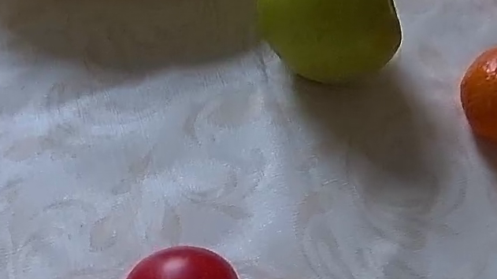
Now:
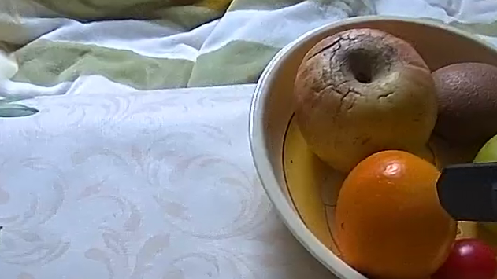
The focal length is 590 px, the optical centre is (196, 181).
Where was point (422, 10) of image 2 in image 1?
out of view
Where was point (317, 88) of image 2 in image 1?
out of view
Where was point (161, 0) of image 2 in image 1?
out of view
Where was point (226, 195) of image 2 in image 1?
out of view
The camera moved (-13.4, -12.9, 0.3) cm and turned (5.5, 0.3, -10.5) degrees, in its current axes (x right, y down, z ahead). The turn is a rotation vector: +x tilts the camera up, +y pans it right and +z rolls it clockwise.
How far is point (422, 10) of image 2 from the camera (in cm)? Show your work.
In image 1: out of view, so can't triangulate
Estimated depth ≈ 71.0 cm
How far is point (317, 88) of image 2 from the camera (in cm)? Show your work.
In image 1: out of view, so can't triangulate
Estimated depth ≈ 26.3 cm
